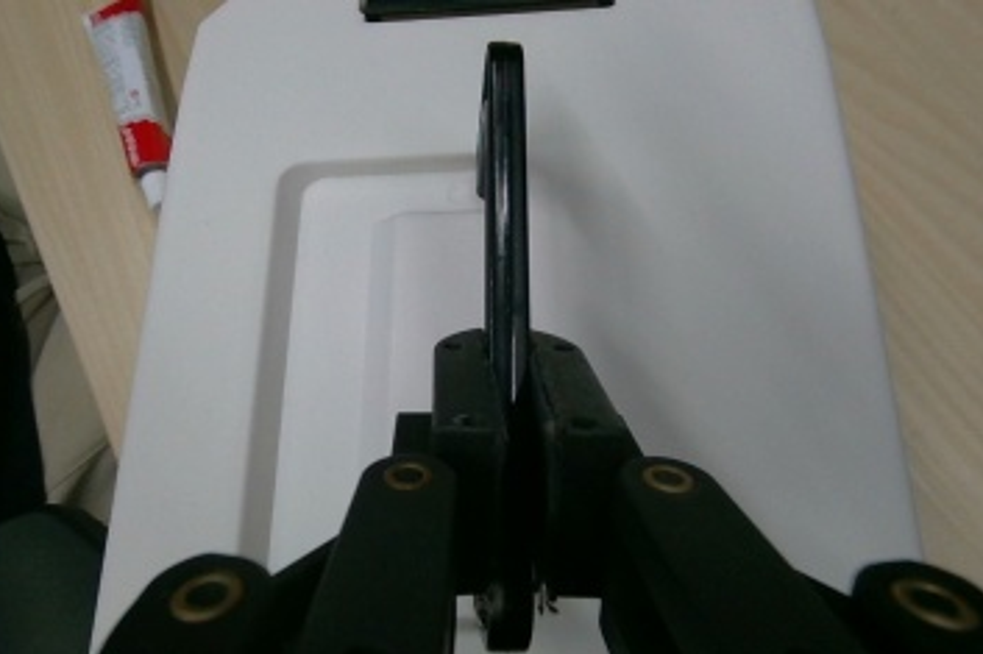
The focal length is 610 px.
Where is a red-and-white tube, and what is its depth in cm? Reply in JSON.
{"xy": [115, 26], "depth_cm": 29.9}
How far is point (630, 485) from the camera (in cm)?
7.0
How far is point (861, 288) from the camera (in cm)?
12.5
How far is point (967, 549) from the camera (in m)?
0.211
